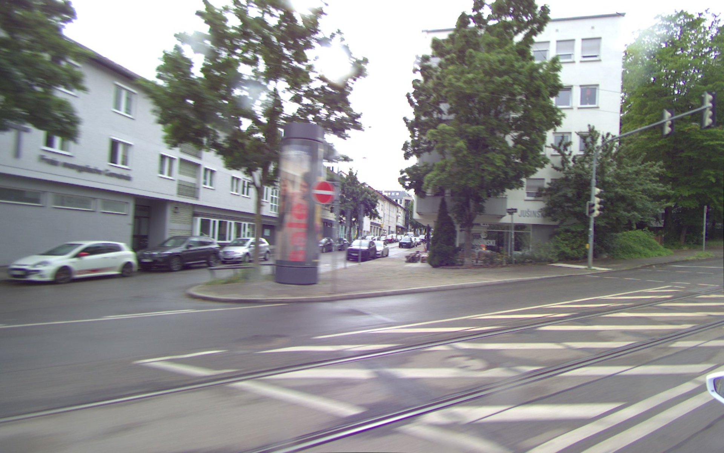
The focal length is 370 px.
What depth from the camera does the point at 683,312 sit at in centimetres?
752

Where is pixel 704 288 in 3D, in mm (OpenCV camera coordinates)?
(9778, 1629, 10694)

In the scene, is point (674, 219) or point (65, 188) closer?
point (65, 188)

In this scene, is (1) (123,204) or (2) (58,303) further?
(1) (123,204)

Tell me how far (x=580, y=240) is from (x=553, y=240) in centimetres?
162

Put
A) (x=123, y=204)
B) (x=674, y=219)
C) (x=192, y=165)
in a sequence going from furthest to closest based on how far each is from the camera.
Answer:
(x=674, y=219), (x=192, y=165), (x=123, y=204)

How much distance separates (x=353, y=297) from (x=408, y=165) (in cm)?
1389

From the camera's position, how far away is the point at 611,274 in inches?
589

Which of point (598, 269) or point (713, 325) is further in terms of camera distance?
point (598, 269)

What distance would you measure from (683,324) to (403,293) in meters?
5.98

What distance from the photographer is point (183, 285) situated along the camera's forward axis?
12.8 meters

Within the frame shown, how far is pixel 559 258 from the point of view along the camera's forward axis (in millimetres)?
19791

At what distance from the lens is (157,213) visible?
24121 millimetres

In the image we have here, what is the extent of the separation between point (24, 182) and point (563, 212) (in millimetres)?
26311

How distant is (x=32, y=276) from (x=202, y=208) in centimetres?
1551

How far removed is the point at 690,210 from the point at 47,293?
38958 mm

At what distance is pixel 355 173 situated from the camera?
5104 cm

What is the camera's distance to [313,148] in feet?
37.9

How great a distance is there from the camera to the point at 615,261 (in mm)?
19123

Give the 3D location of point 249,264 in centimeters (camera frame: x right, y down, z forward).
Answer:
(-434, 129, 1402)

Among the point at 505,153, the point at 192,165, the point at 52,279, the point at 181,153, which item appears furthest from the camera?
the point at 192,165

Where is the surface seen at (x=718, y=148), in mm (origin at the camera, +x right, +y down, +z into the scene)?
(24412, -5377, 25625)

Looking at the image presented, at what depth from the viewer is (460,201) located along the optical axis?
19.6 metres
